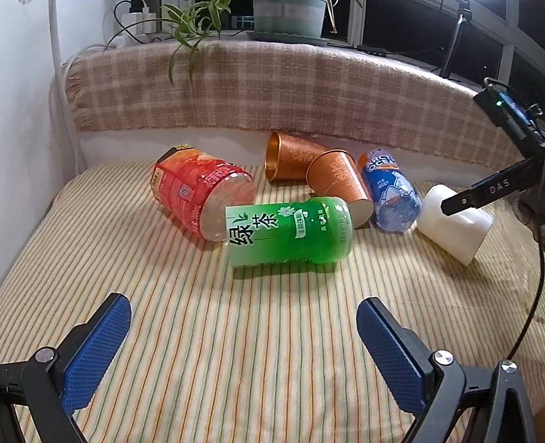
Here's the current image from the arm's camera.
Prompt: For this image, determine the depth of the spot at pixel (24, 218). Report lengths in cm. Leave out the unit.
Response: 28.8

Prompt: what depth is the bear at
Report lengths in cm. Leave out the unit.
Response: not found

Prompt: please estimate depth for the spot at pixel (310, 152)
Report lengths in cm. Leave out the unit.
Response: 37.6

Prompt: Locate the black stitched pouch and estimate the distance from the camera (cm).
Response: black stitched pouch not found

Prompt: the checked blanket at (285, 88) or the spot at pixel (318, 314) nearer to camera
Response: spot at pixel (318, 314)

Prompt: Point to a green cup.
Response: (287, 232)

